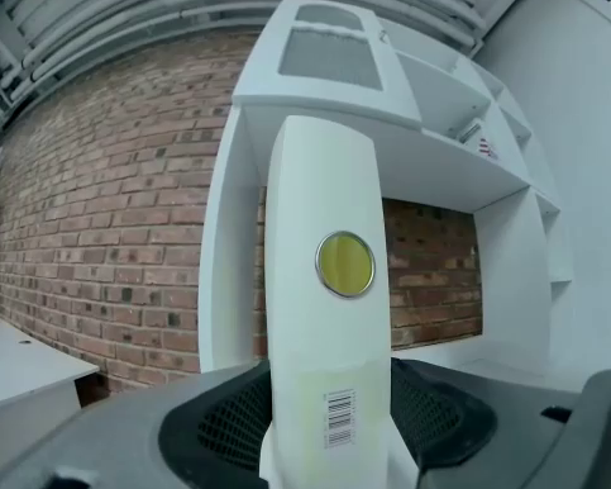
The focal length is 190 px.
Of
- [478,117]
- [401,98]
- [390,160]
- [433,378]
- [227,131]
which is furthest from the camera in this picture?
[478,117]

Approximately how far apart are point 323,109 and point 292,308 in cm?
29.8

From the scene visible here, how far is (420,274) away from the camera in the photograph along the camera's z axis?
52.9cm

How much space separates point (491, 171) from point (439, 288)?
0.381m

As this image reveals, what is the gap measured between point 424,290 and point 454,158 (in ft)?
1.278

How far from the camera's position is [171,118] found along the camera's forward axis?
59.7 cm

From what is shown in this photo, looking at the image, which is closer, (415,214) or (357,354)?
(357,354)

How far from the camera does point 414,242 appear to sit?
552 millimetres

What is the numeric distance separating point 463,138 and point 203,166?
85.0 cm

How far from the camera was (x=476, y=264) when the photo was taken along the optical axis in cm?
56.0

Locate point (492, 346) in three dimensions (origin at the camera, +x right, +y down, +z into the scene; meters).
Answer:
(0.565, 0.297, 0.371)

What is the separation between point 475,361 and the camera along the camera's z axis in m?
0.380

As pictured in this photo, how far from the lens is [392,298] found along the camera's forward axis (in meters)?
0.504

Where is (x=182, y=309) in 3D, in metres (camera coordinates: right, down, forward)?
(-0.334, 0.166, 0.455)

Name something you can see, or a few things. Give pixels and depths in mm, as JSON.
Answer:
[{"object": "round yellow sticker", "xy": [347, 262], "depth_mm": 80}]

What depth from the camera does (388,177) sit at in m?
0.416

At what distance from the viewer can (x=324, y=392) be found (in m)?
0.062

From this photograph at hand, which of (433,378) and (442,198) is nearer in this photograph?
(433,378)
